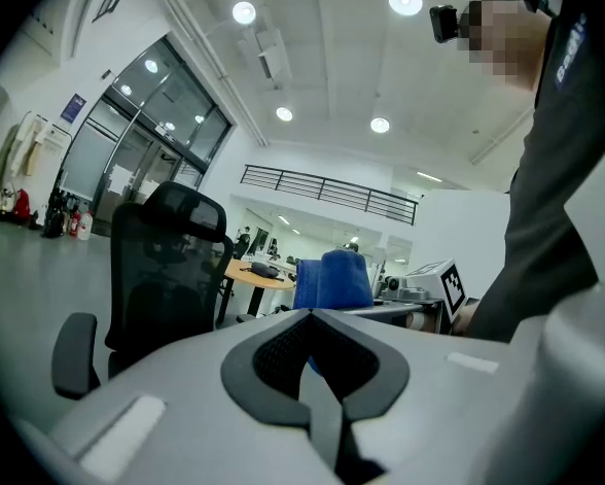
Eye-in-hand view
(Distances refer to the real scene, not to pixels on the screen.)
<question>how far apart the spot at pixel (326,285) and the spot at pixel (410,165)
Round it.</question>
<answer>approximately 6.2 m</answer>
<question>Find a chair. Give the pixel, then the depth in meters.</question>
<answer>(166,276), 0.5 m</answer>
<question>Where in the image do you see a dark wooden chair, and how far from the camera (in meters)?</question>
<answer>no dark wooden chair in this image</answer>
